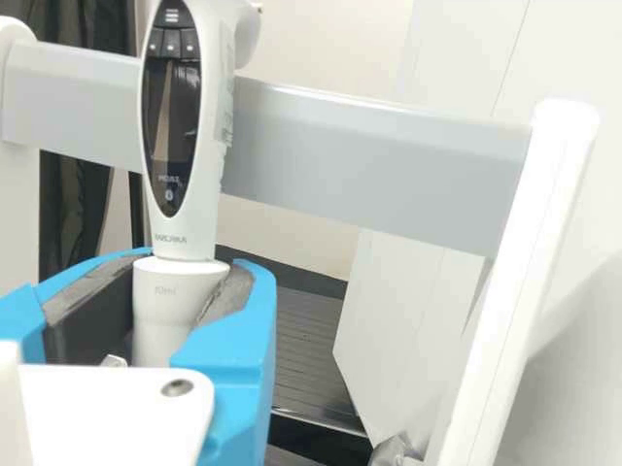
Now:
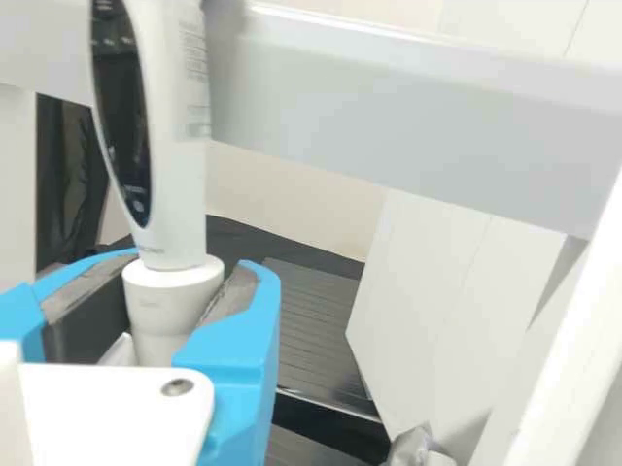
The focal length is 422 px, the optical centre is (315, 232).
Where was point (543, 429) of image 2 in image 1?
[472, 418]
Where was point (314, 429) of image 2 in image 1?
[306, 447]
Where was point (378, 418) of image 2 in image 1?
[364, 433]
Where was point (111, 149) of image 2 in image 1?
moved
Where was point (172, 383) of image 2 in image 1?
on the gripper
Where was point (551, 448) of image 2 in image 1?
[480, 434]
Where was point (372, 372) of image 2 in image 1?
[358, 387]
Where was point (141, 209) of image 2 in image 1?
moved
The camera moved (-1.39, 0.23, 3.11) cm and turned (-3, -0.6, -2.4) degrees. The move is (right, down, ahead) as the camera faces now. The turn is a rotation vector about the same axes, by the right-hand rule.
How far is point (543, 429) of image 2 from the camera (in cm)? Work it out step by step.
In image 1: (472, 418)
Lens distortion: small
Without the rotation = (472, 418) rotated by (3, 0.6, 2.4) degrees = (466, 399)
Parallax in x = 466 - 543 = -77 px
Pixels from centre = 466 - 315 = 151 px
Depth = (focal length · move right - pixels from centre · move ahead) / parallax = (422 · (-1.39) - 151 · 3.11) / (-77) = (-586.58 - 469.61) / (-77) = -1056.19 / (-77) = 13.7 cm
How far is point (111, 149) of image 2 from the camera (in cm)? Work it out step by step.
In image 1: it moved, so can't triangulate
Estimated depth ≈ 11.5 cm
